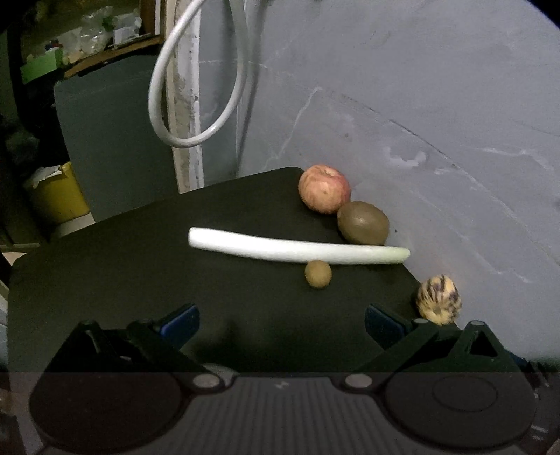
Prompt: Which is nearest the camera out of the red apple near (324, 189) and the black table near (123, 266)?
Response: black table

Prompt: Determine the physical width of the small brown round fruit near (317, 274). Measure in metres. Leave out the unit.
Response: 0.027

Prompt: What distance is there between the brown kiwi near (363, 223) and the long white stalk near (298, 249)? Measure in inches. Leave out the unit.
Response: 3.2

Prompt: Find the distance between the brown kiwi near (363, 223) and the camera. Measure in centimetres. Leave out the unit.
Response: 28.0

